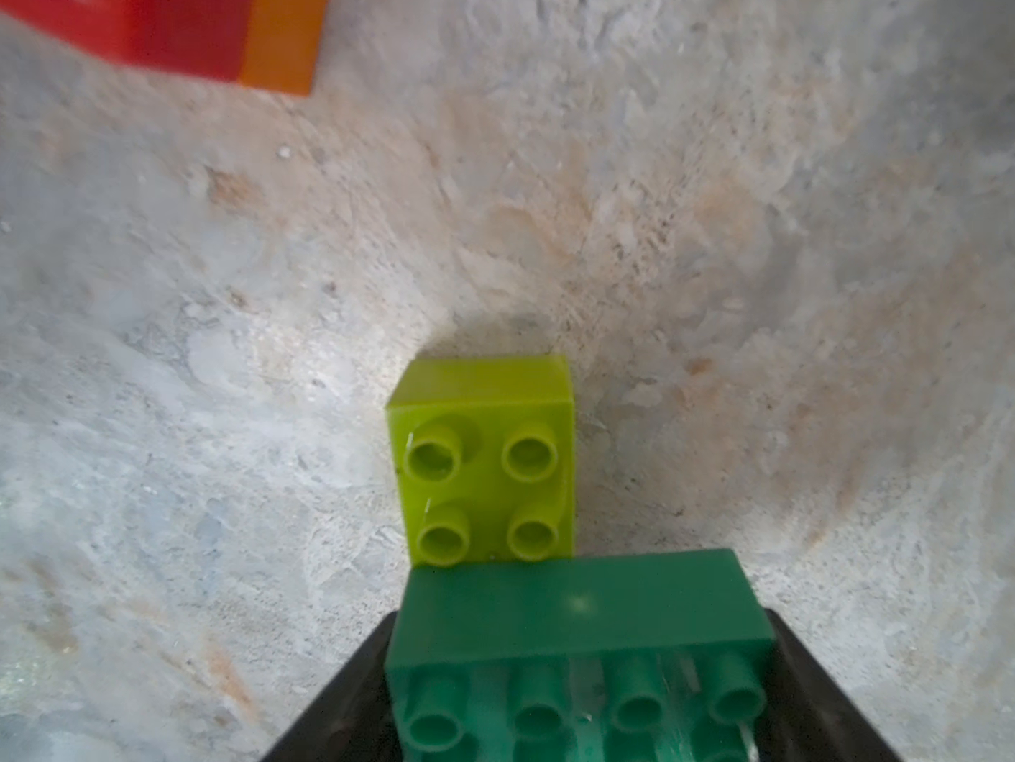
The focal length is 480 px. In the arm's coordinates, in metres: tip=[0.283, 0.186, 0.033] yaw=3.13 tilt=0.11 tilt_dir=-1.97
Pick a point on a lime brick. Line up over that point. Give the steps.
Lime brick: pixel (485, 451)
Going straight down, the gripper lands at: (570, 538)
Gap right in the picture ≈ -0.014 m
Gap up in the picture ≈ 0.037 m
Picture right, in the arm's axes = (cos(yaw), sin(yaw)) = (cos(3.13), sin(3.13)) = (-1.000, 0.012)
Picture up, in the arm's axes = (-sin(yaw), cos(yaw)) = (-0.012, -1.000)
Move = gap right × picture right + gap up × picture up = -0.014 × (-1.000, 0.012) + 0.037 × (-0.012, -1.000) = (0.014, -0.037) m
New position = tip + move = (0.283, 0.186) + (0.014, -0.037) = (0.297, 0.149) m
Distance to move = √(0.014² + (-0.037)²) = 0.040 m
Lined up to begin with (within 0.02 m)? 0.040 ≥ 0.02, so no
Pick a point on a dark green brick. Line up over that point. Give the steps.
Dark green brick: pixel (579, 617)
Going straight down, the gripper lands at: (570, 538)
Gap right in the picture ≈ 0.001 m
Gap up in the picture ≈ 0.016 m, after correcting for the viewing angle (in raw pixels, the point is below the landing spot)
Picture right, in the arm's axes = (cos(yaw), sin(yaw)) = (cos(3.13), sin(3.13)) = (-1.000, 0.012)
Picture up, in the arm's axes = (-sin(yaw), cos(yaw)) = (-0.012, -1.000)
Move = gap right × picture right + gap up × picture up = 0.001 × (-1.000, 0.012) + 0.016 × (-0.012, -1.000) = (-0.001, -0.016) m
New position = tip + move = (0.283, 0.186) + (-0.001, -0.016) = (0.282, 0.170) m
Distance to move = √((-0.001)² + (-0.016)²) = 0.016 m
Lined up to begin with (within 0.02 m)? 0.016 < 0.02, so yes
